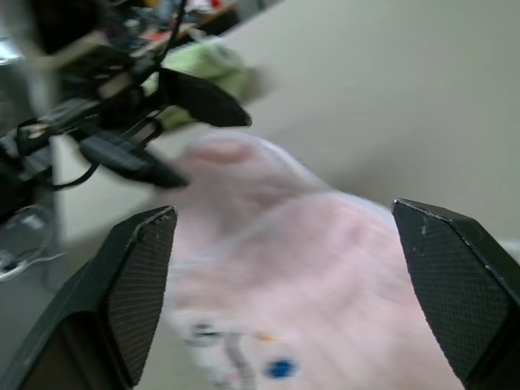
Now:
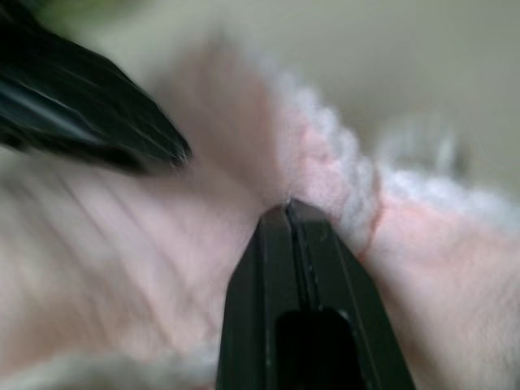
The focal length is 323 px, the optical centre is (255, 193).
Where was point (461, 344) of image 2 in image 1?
out of view
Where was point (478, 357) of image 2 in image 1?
out of view
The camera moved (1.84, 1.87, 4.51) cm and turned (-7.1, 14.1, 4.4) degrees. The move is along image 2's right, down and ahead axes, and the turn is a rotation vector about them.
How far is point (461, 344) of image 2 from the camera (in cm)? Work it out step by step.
In image 1: out of view, so can't triangulate
Depth ≈ 7.0 cm
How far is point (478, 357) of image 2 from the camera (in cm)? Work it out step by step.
In image 1: out of view, so can't triangulate
Depth ≈ 6.8 cm
